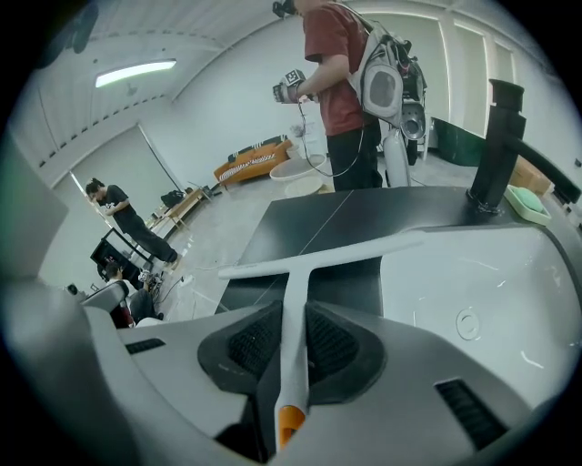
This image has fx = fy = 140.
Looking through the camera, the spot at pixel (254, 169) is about 8 ft away.
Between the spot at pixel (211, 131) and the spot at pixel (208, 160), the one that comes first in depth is the spot at pixel (211, 131).
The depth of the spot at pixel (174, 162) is 8 ft.
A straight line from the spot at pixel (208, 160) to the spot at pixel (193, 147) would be 2 ft long.
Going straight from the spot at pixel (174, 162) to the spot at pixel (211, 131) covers 4 ft.
